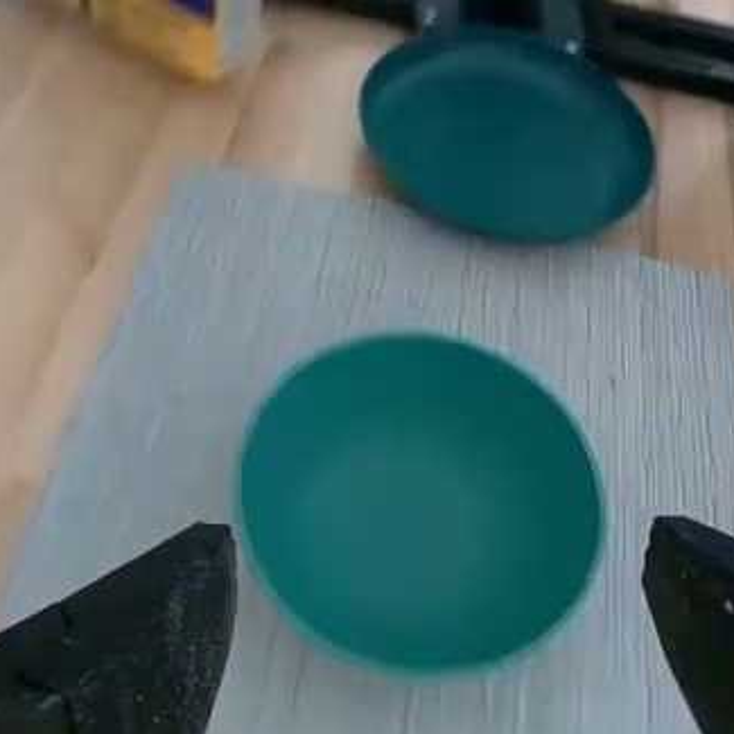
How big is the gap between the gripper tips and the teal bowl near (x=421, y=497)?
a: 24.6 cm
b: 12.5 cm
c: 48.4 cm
a

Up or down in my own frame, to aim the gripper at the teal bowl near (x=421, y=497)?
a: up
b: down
b

